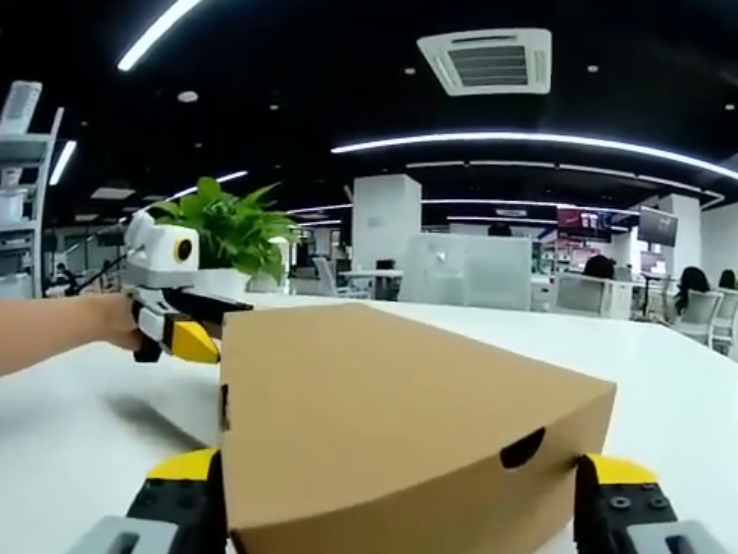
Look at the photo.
Along the camera's viewing axis, point 271,416 is 9.3 centimetres out.
The depth of point 498,393 is 10.8 centimetres.
Along the camera's viewing axis, point 480,152 is 429.5 centimetres out.
From the camera's viewpoint, the closer of point 283,458 and point 224,311 is point 283,458.
The 3D distance between point 498,393 and point 480,152 comes to 485.8 centimetres.
Of point 524,391 and point 299,268, the camera is closer to point 524,391.
Straight-line distance, point 299,268 to point 271,416: 545.9 centimetres.
